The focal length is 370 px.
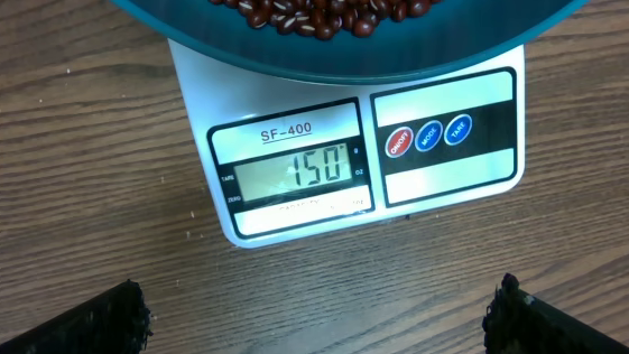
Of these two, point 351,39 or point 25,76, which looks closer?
point 351,39

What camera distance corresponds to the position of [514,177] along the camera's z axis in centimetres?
18.0

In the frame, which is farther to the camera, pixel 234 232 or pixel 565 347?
pixel 234 232

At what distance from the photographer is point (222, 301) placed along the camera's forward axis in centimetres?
20.1

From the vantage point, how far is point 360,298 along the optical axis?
206 millimetres

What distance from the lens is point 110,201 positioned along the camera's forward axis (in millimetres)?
187

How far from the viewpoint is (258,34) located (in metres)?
0.124

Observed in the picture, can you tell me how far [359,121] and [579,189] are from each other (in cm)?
13.8

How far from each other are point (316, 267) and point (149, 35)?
0.143m

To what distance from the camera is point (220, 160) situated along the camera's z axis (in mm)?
167

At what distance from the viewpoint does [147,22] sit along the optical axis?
77 mm

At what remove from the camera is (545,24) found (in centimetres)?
8.1

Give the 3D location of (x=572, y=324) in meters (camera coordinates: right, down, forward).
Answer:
(0.052, 0.030, 0.071)

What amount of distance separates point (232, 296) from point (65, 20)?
0.157 m

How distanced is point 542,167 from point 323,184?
0.406ft

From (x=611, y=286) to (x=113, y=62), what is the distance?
0.304 metres

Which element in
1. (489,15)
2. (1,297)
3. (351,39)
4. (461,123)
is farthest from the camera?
(1,297)

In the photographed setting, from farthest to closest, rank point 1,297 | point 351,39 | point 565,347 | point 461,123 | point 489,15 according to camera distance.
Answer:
point 1,297
point 461,123
point 351,39
point 489,15
point 565,347

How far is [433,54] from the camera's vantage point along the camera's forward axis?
0.094m

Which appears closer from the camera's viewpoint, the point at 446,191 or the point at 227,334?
the point at 446,191

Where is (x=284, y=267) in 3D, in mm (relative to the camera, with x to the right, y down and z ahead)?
(-16, 49, 199)

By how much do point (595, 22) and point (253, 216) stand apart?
0.202 metres

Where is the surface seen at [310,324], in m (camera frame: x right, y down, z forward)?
(-0.002, 0.084, 0.207)
